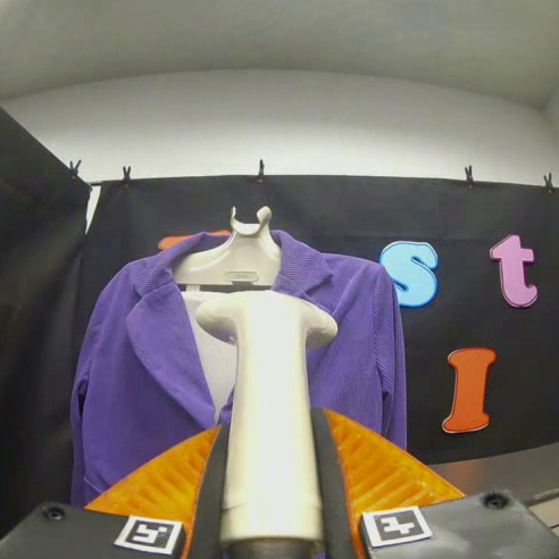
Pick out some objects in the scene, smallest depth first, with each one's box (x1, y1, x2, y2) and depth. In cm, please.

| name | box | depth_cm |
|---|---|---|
| purple jacket | [70, 231, 407, 506] | 42.8 |
| white clothes hanger | [173, 207, 282, 287] | 54.2 |
| orange letter | [442, 348, 497, 434] | 98.9 |
| blue letter s | [379, 241, 439, 307] | 118.8 |

